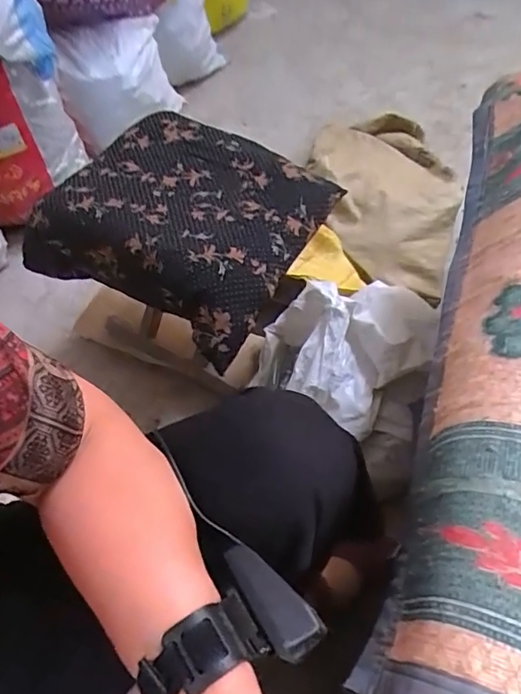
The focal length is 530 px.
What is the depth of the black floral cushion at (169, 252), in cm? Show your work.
Edge pixels: (36, 203), (256, 324)
Actual span ≈ 36.4 cm
Apparent span = √((256 - 36)² + (324 - 203)²) = 251 px
Distance from the camera = focal length × actual span / apparent span = 530 × 36.4 / 251 = 76.9 cm
